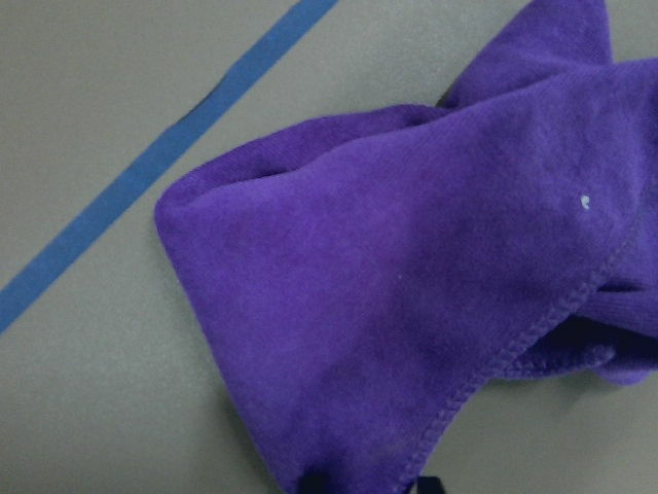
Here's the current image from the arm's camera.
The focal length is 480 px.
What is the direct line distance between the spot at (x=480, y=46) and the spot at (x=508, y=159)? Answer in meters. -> 0.062
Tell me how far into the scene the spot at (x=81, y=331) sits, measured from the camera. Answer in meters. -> 0.158
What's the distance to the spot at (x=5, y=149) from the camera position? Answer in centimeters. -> 15.6
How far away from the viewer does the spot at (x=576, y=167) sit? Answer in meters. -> 0.150
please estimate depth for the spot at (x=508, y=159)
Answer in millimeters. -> 144
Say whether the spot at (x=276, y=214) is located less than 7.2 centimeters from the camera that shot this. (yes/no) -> no
